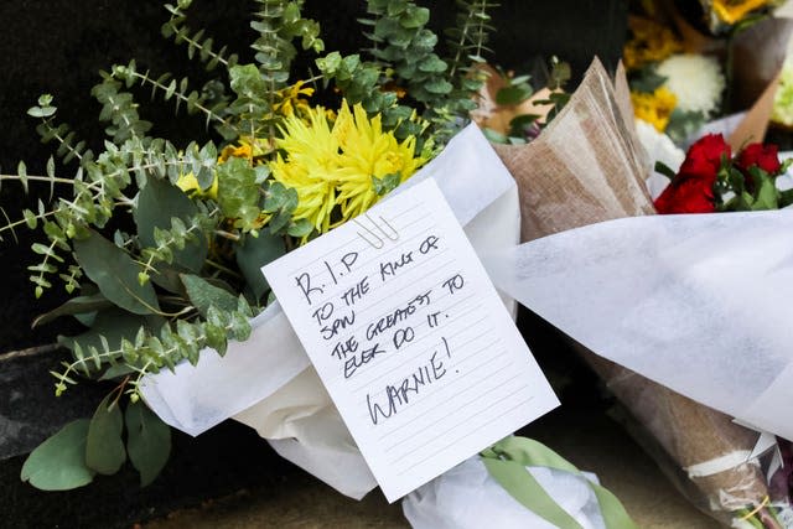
Side to side, the width of the handwritten note is about 111 mm.
The range from the camera to the brown kraft paper wrapping near (613,190) is 866 mm.
The vector from the brown kraft paper wrapping near (613,190) to the yellow chrysanthemum near (338,162) has a length of 168 mm.
A grasp on the yellow chrysanthemum near (338,162) requires a jaw opening of about 83 mm.
